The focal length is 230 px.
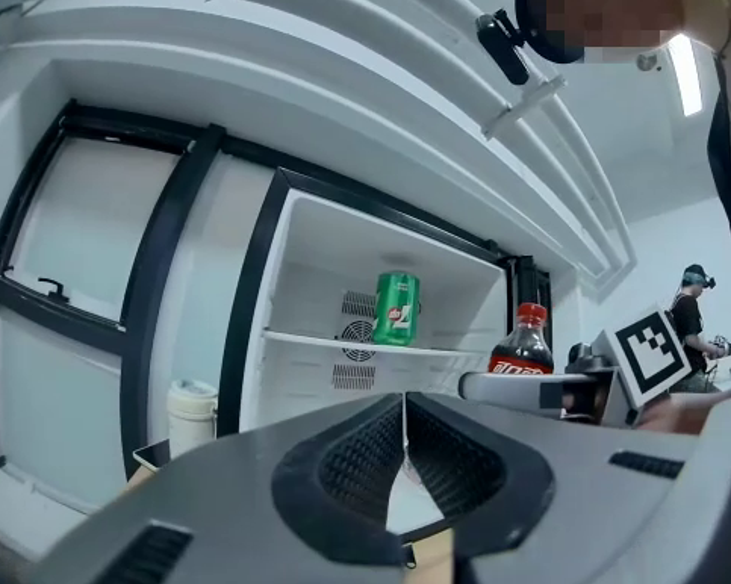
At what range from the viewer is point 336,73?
0.69 metres

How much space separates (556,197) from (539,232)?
27.1 cm

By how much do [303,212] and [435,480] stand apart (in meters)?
0.28

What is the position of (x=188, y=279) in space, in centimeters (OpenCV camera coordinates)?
(-67.0, -3.8, 76.7)

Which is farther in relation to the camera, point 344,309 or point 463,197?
point 463,197

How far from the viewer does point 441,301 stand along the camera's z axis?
50.3 cm

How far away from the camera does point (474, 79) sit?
58.6 cm

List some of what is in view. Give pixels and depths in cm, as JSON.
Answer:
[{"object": "bottle", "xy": [522, 345], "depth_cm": 17.2}]

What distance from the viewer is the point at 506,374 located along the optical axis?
145 millimetres

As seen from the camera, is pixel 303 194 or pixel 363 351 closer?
pixel 303 194

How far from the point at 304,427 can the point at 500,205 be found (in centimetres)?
138.7

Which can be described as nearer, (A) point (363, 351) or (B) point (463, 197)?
(A) point (363, 351)

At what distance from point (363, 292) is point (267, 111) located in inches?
31.63

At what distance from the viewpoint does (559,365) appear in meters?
1.46

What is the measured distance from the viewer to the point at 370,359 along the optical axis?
18.39 inches

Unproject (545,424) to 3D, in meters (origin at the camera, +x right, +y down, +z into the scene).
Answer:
(0.063, 0.050, 0.061)

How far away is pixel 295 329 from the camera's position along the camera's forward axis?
0.42m

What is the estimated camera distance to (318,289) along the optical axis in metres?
0.44
